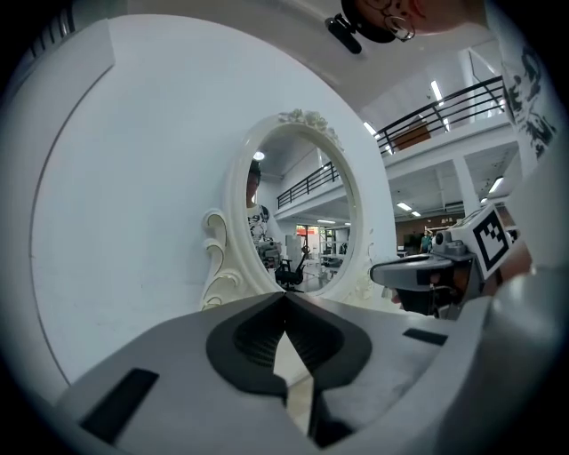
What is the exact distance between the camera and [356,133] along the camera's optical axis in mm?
695

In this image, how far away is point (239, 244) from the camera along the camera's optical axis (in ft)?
0.872

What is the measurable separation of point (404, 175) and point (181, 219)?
361.4 cm

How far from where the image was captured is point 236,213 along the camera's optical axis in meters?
0.269

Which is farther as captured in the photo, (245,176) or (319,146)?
(319,146)

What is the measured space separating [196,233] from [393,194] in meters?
5.104

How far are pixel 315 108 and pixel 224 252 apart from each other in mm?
669

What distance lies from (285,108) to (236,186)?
0.373 m

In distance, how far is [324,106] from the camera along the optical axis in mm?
524

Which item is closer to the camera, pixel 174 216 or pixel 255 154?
pixel 174 216

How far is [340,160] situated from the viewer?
506mm

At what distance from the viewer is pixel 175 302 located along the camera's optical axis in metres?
0.213

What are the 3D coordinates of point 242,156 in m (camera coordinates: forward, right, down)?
(0.284, -0.099, -0.166)

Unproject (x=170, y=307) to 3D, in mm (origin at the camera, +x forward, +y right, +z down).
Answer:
(205, -240, 168)

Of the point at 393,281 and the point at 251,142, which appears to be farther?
the point at 251,142

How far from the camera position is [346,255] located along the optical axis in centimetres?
51.1

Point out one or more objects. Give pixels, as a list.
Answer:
- mirror (302,214)

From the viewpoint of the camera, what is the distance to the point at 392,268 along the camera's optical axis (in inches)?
5.62
